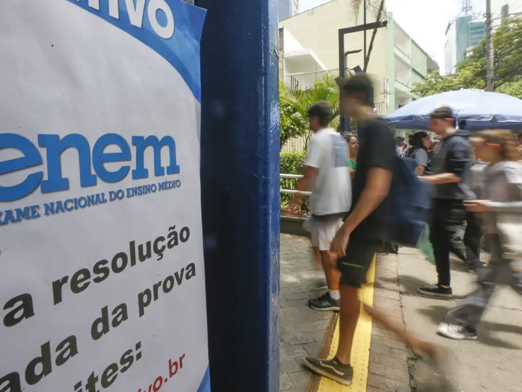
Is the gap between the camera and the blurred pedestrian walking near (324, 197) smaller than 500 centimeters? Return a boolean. true
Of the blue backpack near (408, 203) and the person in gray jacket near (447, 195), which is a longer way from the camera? the person in gray jacket
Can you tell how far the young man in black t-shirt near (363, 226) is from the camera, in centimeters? 299.2 centimeters
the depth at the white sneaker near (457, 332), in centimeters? 362.1 centimeters
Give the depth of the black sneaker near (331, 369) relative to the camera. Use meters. 3.138 meters
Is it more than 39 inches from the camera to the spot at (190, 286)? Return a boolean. true
